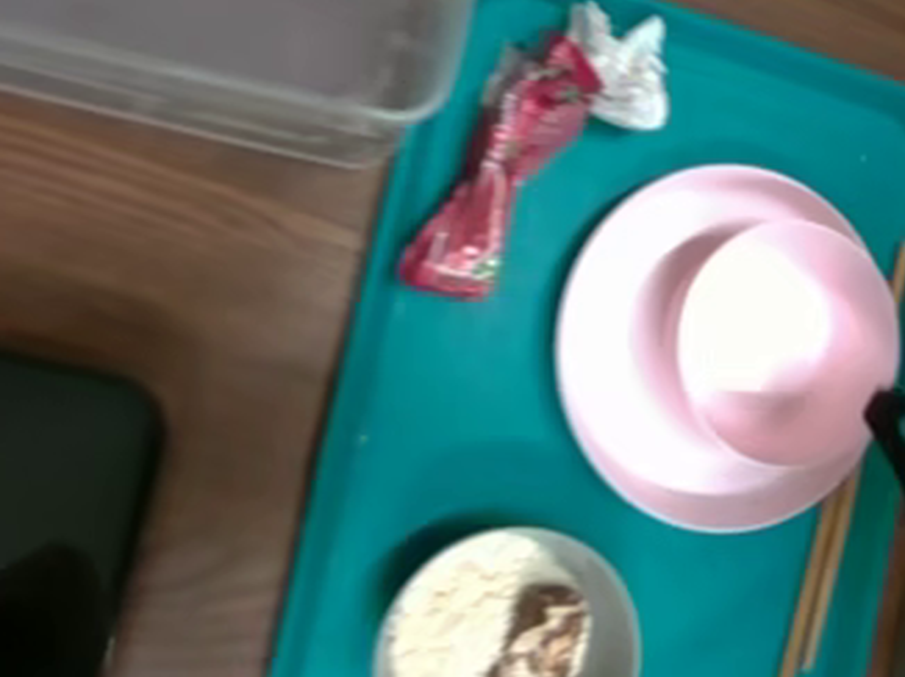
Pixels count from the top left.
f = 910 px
Question: does the gripper need to shift right to line up with the teal tray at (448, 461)
(Y/N)
Answer: N

Question: remaining fingertip advance to the red wrapper?
Answer: The remaining forward travel before the fingers are even with the red wrapper is 13.5 inches.

Question: What's the approach-axis offset to the teal tray from the fingertips?
Answer: Depth-wise, along the approach, the teal tray lies in front of the fingers by 11.3 inches.

